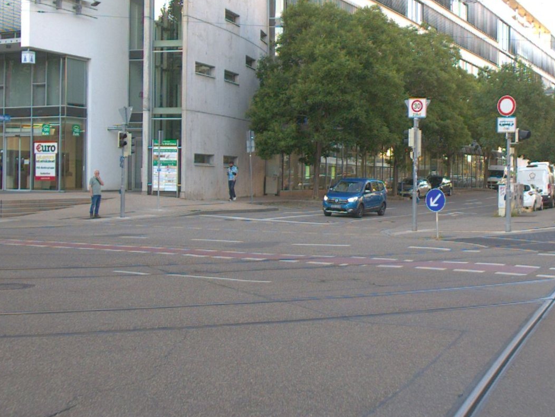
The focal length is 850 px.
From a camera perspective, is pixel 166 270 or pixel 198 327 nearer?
pixel 198 327

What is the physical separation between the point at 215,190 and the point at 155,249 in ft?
76.1

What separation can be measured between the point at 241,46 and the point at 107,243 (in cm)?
2601

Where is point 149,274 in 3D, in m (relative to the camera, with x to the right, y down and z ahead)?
(-2.22, 1.08, 14.94)

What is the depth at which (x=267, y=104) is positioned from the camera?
148 ft

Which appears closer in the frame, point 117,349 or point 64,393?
point 64,393

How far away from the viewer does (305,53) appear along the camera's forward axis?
142ft

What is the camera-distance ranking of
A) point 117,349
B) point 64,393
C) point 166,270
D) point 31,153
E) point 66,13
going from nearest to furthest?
point 64,393 → point 117,349 → point 166,270 → point 66,13 → point 31,153

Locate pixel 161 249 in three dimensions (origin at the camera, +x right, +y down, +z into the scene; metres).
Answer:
(-2.83, 0.94, 21.04)

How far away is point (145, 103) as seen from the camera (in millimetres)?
42096

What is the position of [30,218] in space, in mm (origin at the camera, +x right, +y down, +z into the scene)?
(-9568, 333, 33541)

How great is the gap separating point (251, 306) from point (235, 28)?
37480 mm

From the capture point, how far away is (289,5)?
176 feet

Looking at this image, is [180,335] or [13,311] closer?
[180,335]

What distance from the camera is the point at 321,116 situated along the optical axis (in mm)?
47003

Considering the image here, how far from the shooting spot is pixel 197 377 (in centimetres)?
701

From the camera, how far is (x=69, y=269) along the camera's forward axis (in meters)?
15.6

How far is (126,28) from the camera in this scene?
149ft

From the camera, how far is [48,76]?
4238 centimetres

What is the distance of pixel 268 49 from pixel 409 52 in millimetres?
9946

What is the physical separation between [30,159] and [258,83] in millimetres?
13368

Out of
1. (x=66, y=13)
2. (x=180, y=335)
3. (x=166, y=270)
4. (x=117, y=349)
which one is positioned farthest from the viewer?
(x=66, y=13)

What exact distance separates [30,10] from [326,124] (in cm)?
1538
